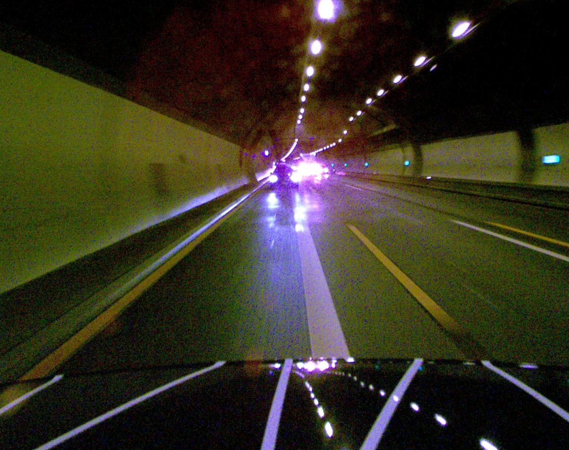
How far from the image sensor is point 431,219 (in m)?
10.9

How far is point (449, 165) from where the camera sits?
3070 cm

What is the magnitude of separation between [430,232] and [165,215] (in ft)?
22.9

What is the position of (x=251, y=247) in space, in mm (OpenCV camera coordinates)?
(-671, 427, 7972)

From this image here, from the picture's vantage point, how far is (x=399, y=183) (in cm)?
2633

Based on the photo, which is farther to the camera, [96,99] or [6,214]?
[96,99]

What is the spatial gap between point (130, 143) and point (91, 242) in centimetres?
296

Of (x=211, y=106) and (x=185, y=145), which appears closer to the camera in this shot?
(x=185, y=145)

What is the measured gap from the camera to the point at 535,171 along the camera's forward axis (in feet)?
65.5

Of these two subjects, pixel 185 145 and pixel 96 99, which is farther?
pixel 185 145

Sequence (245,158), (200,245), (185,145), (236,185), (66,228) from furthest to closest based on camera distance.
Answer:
(245,158)
(236,185)
(185,145)
(200,245)
(66,228)

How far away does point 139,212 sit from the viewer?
9231mm

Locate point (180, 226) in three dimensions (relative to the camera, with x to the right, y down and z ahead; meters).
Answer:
(-2.73, 0.02, 10.29)

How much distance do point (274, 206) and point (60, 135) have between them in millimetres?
9910

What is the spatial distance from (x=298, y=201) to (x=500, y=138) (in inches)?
564

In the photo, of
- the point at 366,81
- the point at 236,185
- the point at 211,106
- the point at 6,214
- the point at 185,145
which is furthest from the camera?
the point at 366,81

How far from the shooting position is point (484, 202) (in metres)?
14.8

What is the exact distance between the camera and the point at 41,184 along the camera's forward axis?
585 cm

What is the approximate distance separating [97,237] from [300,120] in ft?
139

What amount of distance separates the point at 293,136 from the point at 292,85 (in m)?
27.3

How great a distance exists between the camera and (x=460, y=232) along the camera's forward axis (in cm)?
895

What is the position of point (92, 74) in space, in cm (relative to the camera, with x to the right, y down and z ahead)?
(-344, -268, 659)

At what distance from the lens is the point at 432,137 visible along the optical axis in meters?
32.3
